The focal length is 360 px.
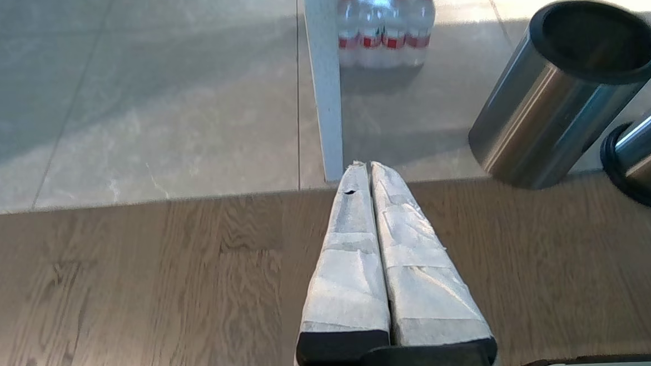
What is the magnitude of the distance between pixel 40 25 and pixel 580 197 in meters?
1.64

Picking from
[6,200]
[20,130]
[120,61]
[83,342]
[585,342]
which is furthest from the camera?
[120,61]

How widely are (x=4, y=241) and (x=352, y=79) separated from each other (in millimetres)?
910

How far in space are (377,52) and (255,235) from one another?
581 mm

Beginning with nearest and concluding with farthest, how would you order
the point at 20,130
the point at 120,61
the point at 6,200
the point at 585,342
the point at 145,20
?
the point at 585,342 < the point at 6,200 < the point at 20,130 < the point at 120,61 < the point at 145,20

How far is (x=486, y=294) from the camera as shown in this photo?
0.70 m

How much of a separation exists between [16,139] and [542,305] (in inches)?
51.31

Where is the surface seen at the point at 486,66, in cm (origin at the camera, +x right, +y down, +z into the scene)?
(45.1, -32.7, 101.1)

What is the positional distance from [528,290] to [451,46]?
71.0 centimetres

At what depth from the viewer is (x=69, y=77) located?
1069mm

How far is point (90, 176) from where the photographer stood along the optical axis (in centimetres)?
88.9

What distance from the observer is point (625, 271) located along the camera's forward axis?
0.71 m

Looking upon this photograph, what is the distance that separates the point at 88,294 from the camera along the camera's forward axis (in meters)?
0.74

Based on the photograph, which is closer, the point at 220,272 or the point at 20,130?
the point at 220,272

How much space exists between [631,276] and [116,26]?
5.030 feet

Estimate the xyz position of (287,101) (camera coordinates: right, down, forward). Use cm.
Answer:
(-10.2, -21.5, 97.9)

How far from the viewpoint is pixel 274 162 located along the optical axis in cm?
88.3

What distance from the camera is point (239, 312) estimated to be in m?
0.70

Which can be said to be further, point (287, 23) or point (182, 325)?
point (287, 23)

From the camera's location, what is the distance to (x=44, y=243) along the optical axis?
2.643ft

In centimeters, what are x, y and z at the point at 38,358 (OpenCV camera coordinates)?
(-54.4, 33.3, 68.7)

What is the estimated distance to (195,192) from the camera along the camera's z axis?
850 millimetres
